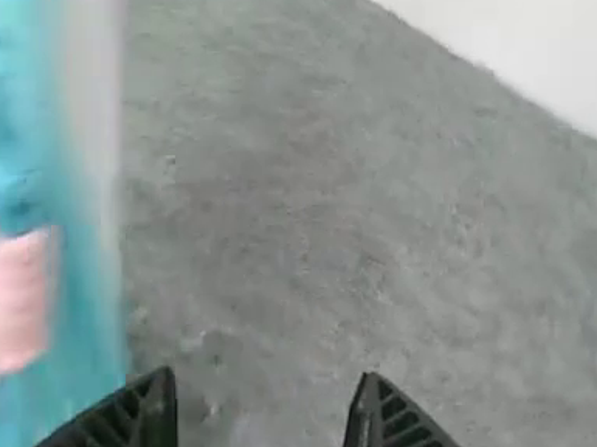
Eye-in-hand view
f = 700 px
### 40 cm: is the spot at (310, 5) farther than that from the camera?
Yes

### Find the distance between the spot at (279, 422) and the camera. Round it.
31 cm

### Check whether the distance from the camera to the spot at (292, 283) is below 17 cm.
No

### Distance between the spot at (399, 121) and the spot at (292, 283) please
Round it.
15 cm

